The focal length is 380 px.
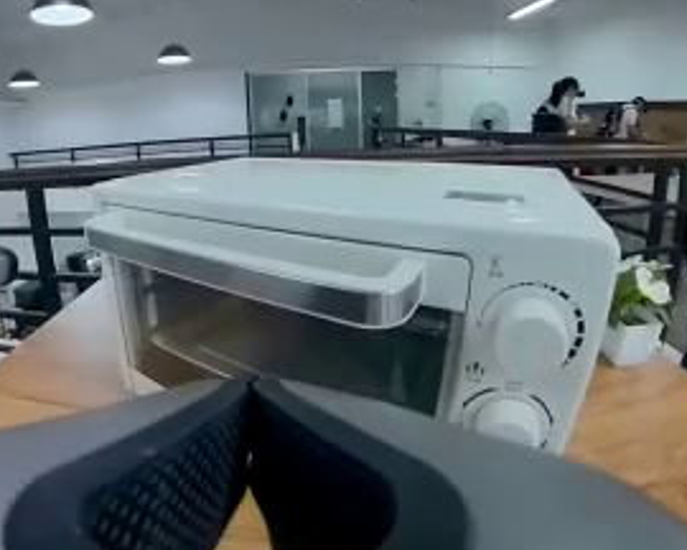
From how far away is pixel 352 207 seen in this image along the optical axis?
0.239 m

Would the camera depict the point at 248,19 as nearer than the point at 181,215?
No

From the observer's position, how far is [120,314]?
1.260 ft

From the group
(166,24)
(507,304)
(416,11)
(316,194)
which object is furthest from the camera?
(416,11)

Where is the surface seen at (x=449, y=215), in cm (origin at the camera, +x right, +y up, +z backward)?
(6.0, 3.2, -21.6)

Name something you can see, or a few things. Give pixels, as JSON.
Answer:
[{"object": "oven", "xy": [365, 273]}]

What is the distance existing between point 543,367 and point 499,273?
53 mm

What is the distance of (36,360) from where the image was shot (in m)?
0.470

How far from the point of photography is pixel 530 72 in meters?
5.445

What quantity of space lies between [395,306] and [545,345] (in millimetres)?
80

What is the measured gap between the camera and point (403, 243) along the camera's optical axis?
0.219m

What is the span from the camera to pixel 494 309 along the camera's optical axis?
0.687 ft

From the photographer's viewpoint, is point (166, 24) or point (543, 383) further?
point (166, 24)

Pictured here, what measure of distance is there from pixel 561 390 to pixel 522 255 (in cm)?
8.1

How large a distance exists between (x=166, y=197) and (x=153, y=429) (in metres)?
0.252

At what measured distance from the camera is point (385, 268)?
0.229 meters

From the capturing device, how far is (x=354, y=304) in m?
0.193

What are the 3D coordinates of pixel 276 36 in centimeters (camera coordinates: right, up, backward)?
(-87.5, 342.3, -478.6)
